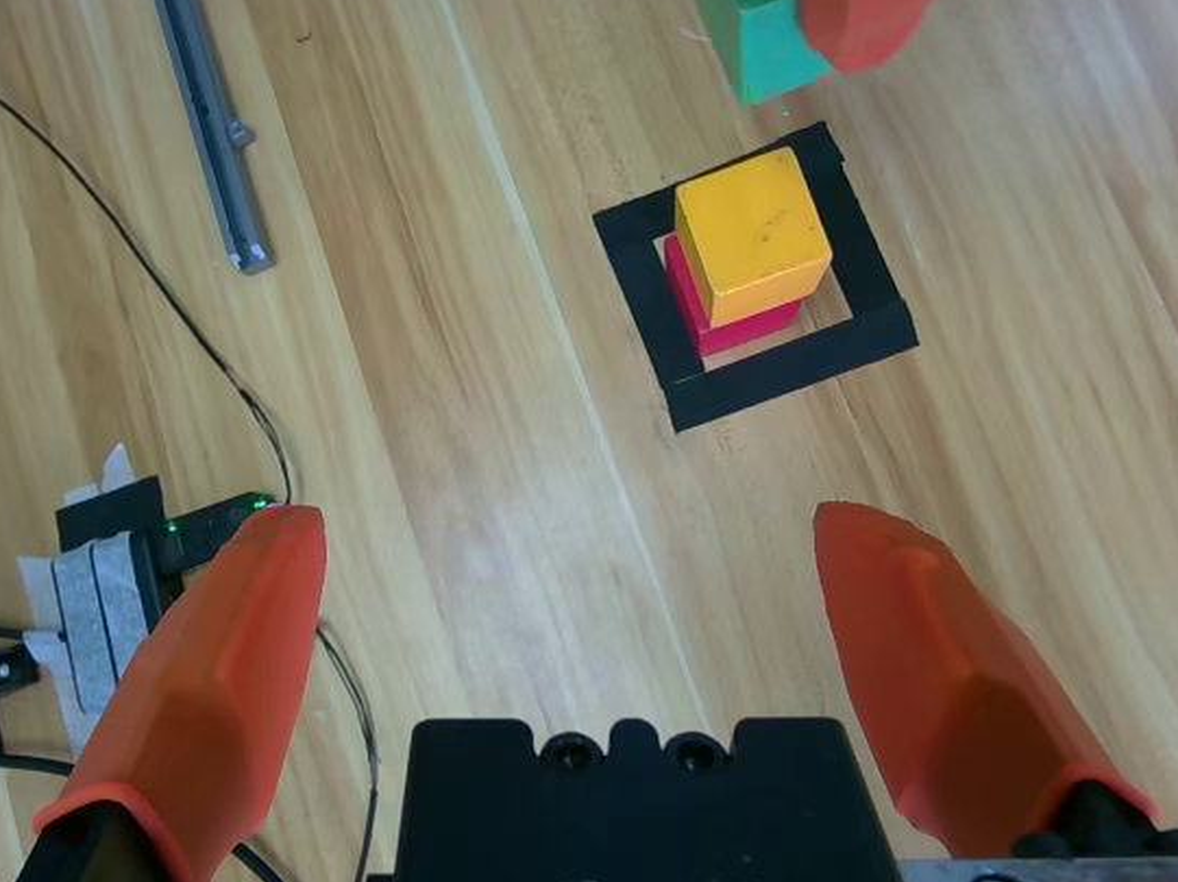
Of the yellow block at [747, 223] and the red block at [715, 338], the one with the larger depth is the red block.
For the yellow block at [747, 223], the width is 0.043 meters.
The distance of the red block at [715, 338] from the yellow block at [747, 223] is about 0.062 meters.
